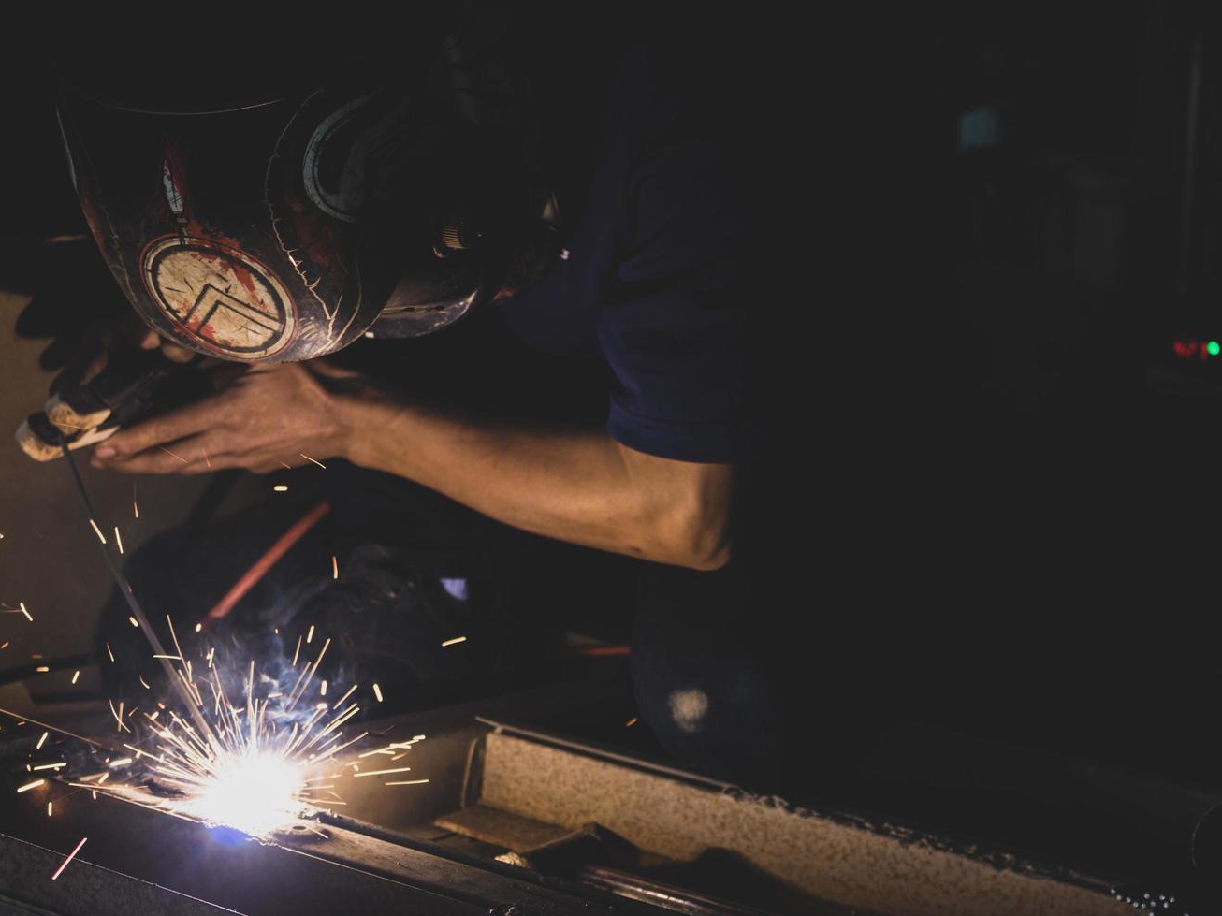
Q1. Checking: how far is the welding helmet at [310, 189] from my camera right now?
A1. That's 1.000 m.

